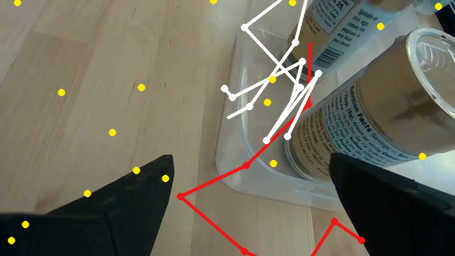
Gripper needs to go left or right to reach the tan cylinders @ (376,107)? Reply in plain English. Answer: Right for the tan cylinders @ (376,107).
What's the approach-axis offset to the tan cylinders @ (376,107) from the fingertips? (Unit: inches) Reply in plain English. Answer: Looks like 0.7 in.
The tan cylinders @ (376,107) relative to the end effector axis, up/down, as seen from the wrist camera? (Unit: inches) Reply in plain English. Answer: Nudge it 1.0 in up.
